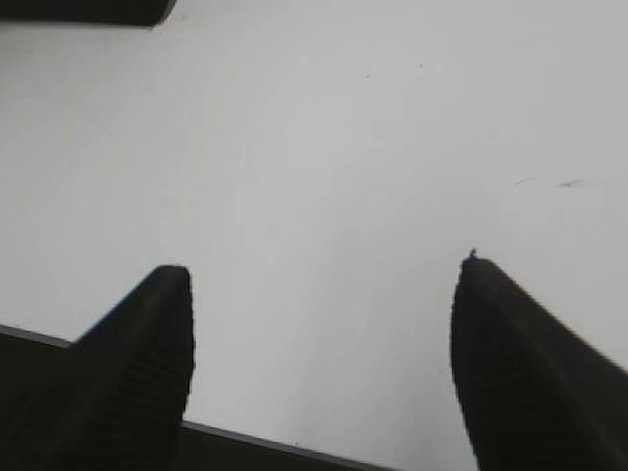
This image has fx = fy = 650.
Euclidean distance pixel column 562, row 265 to pixel column 375, row 21 (m):
0.153
farther from viewpoint pixel column 146, row 8 vs pixel column 449, row 224:
pixel column 146, row 8
camera range to pixel column 351, row 242 (m):
0.273
depth to pixel column 375, row 21 (m):
0.326
sensor-to-pixel column 562, row 265 distance (m):
0.266
pixel column 604, row 201 z distance from camera (m):
0.279
depth of pixel column 341, row 339 (m):
0.257
